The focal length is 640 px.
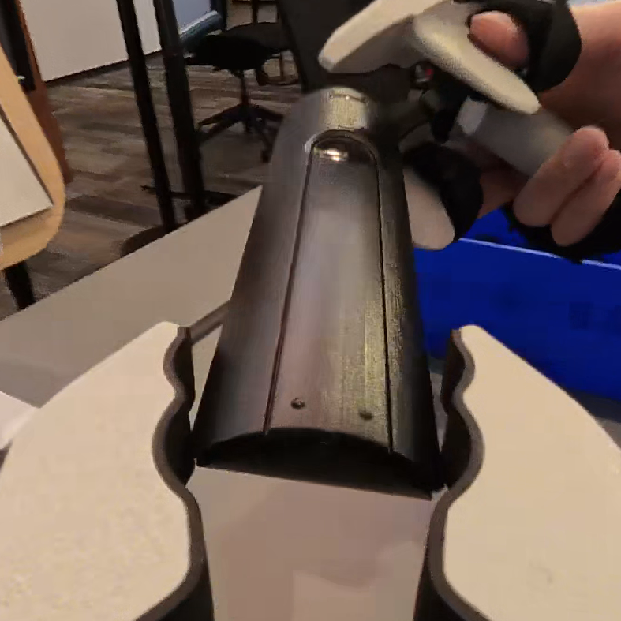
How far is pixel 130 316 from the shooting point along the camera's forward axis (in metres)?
0.557

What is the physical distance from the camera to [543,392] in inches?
4.11

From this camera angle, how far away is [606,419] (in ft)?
1.346

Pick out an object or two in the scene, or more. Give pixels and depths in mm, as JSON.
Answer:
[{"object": "black remote", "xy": [326, 268], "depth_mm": 137}, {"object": "blue bin", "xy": [589, 318], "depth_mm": 398}]

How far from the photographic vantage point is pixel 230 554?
12.92 inches

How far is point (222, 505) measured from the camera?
359mm

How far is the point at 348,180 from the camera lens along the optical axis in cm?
16.5

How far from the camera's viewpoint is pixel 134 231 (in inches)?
102.82
